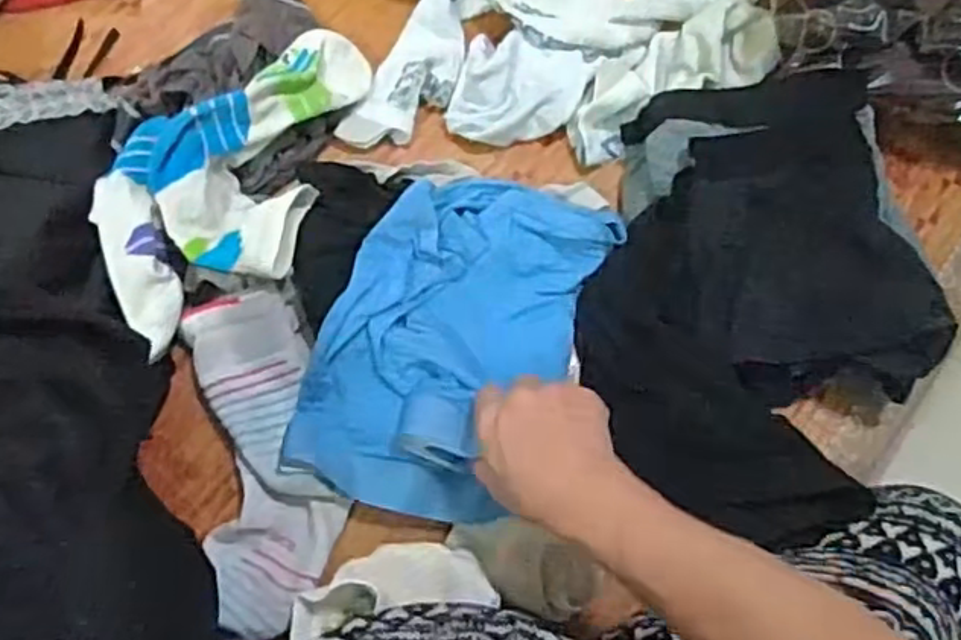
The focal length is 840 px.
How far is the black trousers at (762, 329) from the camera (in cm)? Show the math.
Opposite edges: (779, 75), (776, 553)
Actual size ≈ 37.6 cm
Apparent size = √((779 - 776)² + (553 - 75)²) = 478 px
Distance = focal length · actual size / apparent size = 840 · 37.6 / 478 = 66.1 cm
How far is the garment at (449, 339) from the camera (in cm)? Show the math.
Opposite edges: (510, 182), (376, 509)
Actual size ≈ 26.7 cm
Apparent size = √((510 - 376)² + (509 - 182)²) = 353 px
Distance = focal length · actual size / apparent size = 840 · 26.7 / 353 = 63.5 cm
